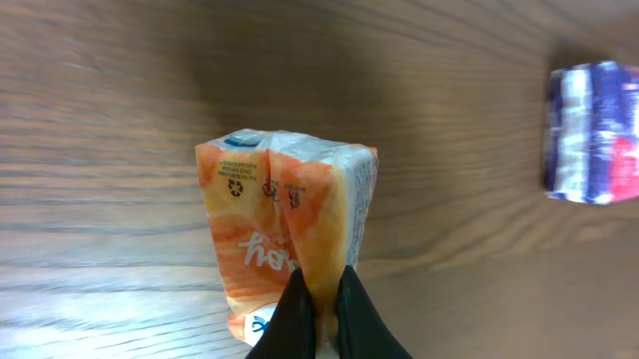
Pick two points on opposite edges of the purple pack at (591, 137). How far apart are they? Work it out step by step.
Real size ≈ 13.1 cm
Opposite edges: (591, 64), (591, 203)
Apparent size = 203 − 64 = 139 px
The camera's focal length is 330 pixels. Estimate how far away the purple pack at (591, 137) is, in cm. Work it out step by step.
Distance from the camera = focal length × real size / apparent size = 330 × 13.1 / 139 = 31.1 cm
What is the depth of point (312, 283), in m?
0.082
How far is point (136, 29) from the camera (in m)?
0.177
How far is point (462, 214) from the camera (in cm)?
29.4
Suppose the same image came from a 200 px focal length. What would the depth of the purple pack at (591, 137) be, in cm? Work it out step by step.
Distance from the camera = focal length × real size / apparent size = 200 × 13.1 / 139 = 18.8 cm
